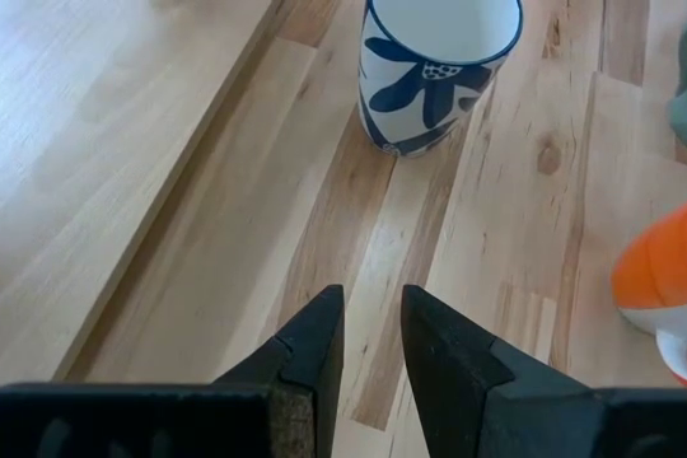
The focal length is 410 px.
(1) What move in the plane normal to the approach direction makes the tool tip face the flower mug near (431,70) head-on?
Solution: 3.5 cm right and 6.2 cm up.
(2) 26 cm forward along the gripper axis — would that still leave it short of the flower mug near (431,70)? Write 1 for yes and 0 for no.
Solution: 0
